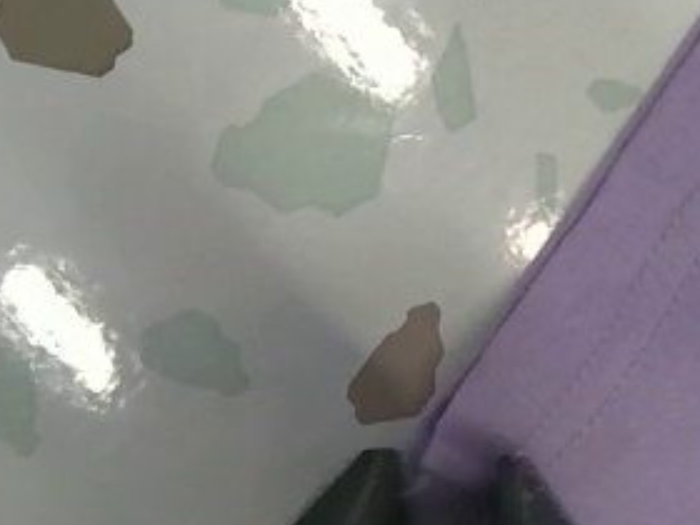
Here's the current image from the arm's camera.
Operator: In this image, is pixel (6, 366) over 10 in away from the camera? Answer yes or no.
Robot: no
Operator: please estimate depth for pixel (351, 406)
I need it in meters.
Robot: Roughly 0.150 m from the viewpoint.
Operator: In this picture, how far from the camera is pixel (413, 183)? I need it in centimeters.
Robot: Roughly 14.9 cm.
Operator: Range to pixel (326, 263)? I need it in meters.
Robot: About 0.149 m from the camera.
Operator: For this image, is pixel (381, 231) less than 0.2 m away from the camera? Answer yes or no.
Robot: yes
